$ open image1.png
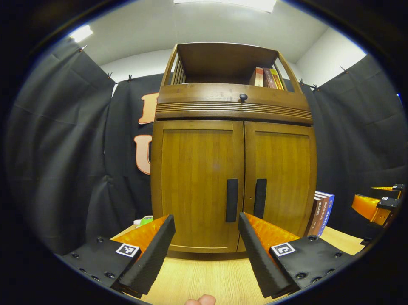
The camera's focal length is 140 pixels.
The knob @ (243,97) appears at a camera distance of 39 centimeters.
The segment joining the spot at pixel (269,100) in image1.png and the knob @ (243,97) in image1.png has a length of 10 centimeters.
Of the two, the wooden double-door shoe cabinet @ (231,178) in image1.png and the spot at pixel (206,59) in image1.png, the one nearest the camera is the wooden double-door shoe cabinet @ (231,178) in image1.png.
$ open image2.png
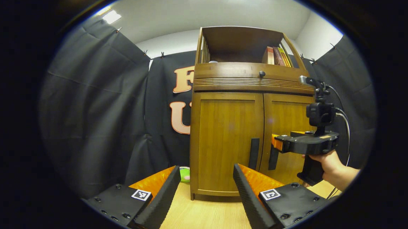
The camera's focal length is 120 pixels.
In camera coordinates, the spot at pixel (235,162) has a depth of 40 centimeters.
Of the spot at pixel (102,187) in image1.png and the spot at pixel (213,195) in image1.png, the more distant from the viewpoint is the spot at pixel (102,187) in image1.png.
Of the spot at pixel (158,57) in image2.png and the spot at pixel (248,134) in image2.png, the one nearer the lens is the spot at pixel (248,134) in image2.png.
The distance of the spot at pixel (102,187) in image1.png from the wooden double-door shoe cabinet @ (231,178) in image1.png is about 94 centimeters.
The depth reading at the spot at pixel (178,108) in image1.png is 42 centimeters.
